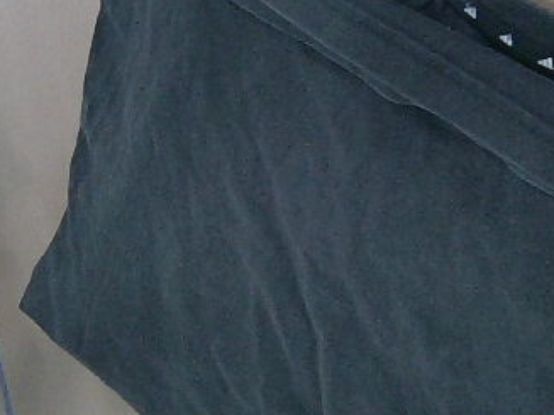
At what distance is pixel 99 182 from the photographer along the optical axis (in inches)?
20.38

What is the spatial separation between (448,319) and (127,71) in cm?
24.9

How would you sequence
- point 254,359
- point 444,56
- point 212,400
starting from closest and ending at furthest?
point 444,56 → point 254,359 → point 212,400

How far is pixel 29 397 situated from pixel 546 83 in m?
0.494

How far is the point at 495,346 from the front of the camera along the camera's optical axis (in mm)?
337

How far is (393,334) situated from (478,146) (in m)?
0.102

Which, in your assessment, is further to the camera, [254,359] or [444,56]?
[254,359]

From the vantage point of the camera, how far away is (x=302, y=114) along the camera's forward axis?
1.282 ft

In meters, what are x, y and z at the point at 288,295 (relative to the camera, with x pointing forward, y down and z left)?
(0.417, 0.047, -0.006)

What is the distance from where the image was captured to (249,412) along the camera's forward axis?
45.3cm

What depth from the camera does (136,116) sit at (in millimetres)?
480

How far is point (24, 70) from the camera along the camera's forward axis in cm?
56.0

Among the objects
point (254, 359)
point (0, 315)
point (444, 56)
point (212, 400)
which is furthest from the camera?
point (0, 315)

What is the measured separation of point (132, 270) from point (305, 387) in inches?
5.95

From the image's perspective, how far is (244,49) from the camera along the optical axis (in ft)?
1.349

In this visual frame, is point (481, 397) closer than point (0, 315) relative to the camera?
Yes

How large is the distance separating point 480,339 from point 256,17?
19.5 cm

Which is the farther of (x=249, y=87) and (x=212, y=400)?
(x=212, y=400)

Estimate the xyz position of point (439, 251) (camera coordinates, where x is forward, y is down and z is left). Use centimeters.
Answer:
(34.8, 2.0, -7.3)

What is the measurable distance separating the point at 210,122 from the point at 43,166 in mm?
183

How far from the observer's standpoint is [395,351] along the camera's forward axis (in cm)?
37.3

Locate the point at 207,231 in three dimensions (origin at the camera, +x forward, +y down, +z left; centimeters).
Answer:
(45.4, 1.4, 4.0)

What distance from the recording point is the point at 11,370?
0.651 meters
